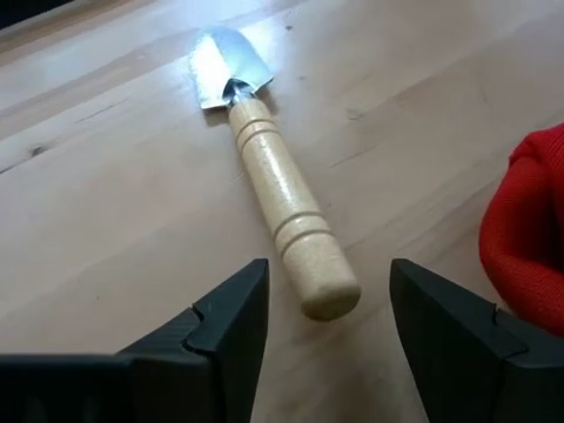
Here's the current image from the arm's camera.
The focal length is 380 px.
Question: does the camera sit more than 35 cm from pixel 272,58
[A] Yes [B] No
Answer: B

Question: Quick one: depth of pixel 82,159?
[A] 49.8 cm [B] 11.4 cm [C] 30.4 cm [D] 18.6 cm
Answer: D

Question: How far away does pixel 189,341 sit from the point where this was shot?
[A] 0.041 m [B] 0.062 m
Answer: B

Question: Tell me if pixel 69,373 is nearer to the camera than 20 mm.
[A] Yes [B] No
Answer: B

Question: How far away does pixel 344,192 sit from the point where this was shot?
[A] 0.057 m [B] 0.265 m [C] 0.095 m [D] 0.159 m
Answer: D

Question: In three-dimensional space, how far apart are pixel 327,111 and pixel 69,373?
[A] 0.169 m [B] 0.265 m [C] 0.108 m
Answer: A

